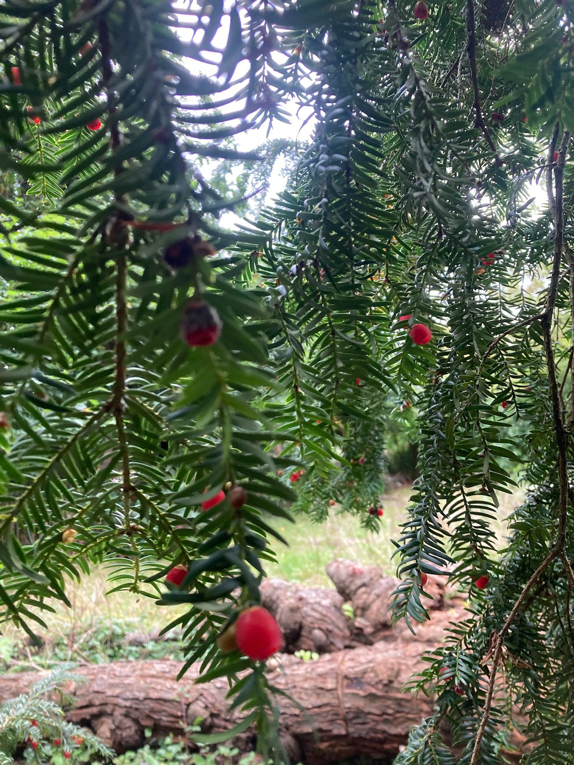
I need to know which of the point at (345, 93) and the thin branch seen at (121, 279) is farther from the camera. Answer in a sentence.
Answer:
I think the point at (345, 93).
For this image, determine the depth of the point at (473, 340). In millimetres, please. Answer in a sentence.
Answer:
It's 321 mm away.
Estimate depth: the point at (328, 222). In millimetres, please. Tell me briefly.
Answer:
Looks like 288 mm.
Depth reading at the point at (224, 527), in millimetres? Tell me briefly.
Answer:
215 mm from the camera.
Now find how far the point at (224, 527) is from the thin branch seen at (121, 279). In millimetres, please. Tell me briefly.
Answer:
Around 99 mm.
